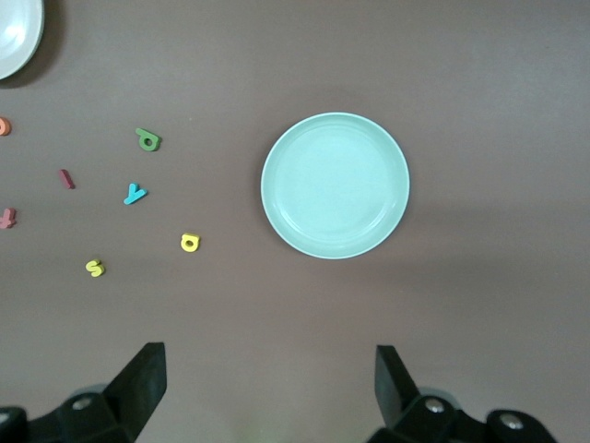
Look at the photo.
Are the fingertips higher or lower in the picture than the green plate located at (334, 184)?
lower
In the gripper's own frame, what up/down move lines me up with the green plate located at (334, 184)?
up by 74 millimetres
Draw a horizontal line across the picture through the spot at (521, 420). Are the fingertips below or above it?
above
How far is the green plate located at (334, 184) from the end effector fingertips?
358 millimetres
